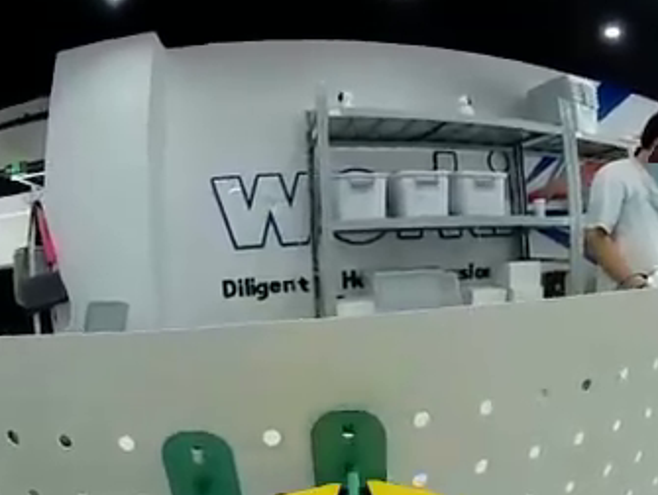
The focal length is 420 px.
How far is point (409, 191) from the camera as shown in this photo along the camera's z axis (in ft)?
6.727

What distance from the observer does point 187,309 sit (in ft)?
8.032

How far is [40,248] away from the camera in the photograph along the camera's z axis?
6.349 feet

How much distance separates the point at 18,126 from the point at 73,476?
3.809m

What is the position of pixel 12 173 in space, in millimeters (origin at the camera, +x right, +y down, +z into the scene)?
(-2620, -690, 2684)

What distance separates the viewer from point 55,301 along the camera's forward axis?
192.1cm

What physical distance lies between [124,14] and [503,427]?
3.108 meters

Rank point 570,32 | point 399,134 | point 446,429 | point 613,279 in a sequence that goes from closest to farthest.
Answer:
point 446,429
point 613,279
point 399,134
point 570,32

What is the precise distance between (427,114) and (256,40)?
1.284 meters

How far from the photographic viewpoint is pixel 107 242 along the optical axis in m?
2.126

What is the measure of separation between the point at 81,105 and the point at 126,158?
50.6cm

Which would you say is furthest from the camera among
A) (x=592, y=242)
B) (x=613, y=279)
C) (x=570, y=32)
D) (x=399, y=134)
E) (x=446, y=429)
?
(x=570, y=32)

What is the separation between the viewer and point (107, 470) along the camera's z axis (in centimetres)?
11.7

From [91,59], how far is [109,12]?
1.413ft

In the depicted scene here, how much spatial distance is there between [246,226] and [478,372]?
95.96 inches

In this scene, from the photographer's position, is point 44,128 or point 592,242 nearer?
point 592,242

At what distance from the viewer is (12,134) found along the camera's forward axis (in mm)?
2696

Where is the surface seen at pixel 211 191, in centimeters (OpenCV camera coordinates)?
(-72.1, -35.1, 246.9)

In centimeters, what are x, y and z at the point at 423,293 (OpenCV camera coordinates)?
(48.9, 23.6, 211.0)

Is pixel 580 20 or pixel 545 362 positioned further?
pixel 580 20

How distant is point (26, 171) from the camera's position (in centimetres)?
271.7

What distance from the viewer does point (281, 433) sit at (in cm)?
12.6

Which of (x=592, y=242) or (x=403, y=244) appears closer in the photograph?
(x=592, y=242)
